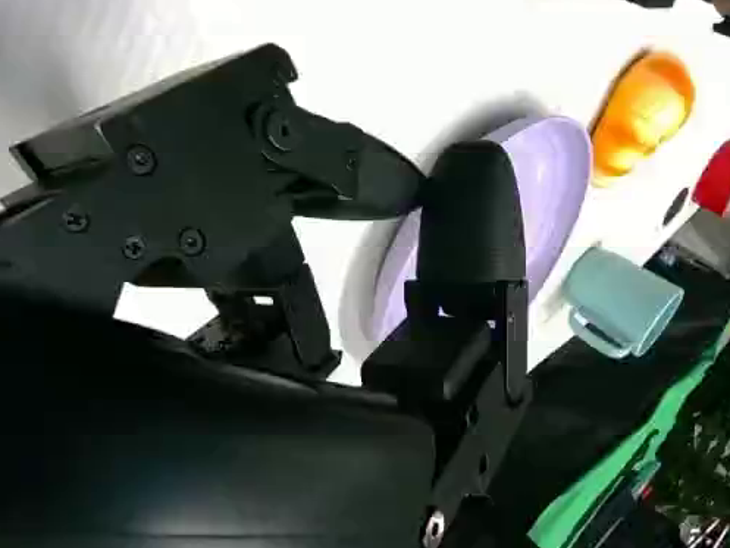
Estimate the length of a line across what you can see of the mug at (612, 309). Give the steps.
Actual span ~ 8.7 cm
Edges: (593, 346), (636, 266)
Span in the image = sqrt((636 - 593)**2 + (346 - 266)**2) = 91 px
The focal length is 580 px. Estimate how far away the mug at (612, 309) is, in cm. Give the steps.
Depth = focal length * actual span / span in the image = 580 * 8.7 / 91 = 55.5 cm
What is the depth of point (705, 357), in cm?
110.7
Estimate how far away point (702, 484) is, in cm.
396.2
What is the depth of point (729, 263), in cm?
225.8
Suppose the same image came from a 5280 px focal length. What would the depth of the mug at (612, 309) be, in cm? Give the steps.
Depth = focal length * actual span / span in the image = 5280 * 8.7 / 91 = 504.8 cm
